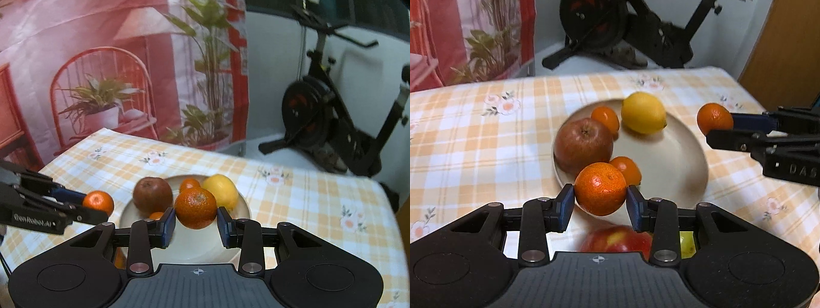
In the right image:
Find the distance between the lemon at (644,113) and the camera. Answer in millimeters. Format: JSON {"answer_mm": 290}
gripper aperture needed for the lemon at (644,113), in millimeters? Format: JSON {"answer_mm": 63}
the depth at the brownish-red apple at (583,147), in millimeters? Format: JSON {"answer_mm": 229}
